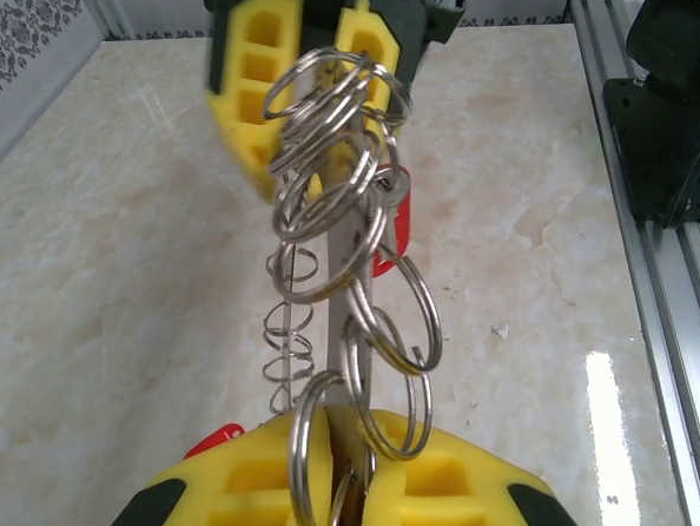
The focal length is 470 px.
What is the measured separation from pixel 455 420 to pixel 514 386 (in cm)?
5.0

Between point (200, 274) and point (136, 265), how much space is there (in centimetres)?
7.1

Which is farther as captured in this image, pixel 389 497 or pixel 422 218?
pixel 422 218

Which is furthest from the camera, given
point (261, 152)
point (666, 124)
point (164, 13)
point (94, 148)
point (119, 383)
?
point (164, 13)

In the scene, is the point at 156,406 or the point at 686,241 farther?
the point at 686,241

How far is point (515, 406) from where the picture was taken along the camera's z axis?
326mm

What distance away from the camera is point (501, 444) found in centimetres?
31.2

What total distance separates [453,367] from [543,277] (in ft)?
0.366

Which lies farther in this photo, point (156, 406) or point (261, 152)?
point (156, 406)

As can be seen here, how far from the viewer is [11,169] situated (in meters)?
0.565

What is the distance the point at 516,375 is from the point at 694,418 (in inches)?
4.46

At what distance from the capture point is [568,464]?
300 millimetres

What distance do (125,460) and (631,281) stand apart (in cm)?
41.3

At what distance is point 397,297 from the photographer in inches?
15.34

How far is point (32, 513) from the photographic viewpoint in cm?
32.0

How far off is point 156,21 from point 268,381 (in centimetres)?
71.1

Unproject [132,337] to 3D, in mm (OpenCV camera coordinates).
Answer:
(-189, 65, 398)

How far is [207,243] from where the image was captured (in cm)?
45.2

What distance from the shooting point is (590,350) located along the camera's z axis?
0.343 m

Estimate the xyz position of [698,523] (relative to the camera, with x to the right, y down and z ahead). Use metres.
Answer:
(0.205, 0.153, 0.274)

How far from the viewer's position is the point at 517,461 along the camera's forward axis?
30.5cm

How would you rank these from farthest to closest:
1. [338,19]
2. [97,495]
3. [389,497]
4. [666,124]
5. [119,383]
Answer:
[666,124]
[119,383]
[97,495]
[338,19]
[389,497]

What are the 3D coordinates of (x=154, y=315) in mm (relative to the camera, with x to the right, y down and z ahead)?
(-174, 47, 409)
